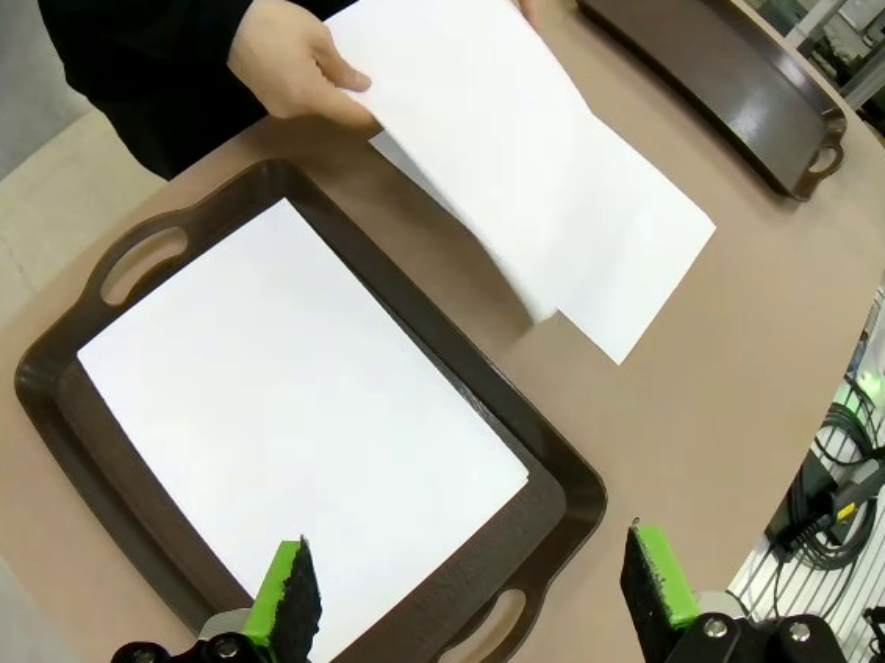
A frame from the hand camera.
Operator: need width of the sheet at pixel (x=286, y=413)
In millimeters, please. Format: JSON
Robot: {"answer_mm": 213}
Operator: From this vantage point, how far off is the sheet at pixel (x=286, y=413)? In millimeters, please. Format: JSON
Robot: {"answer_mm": 401}
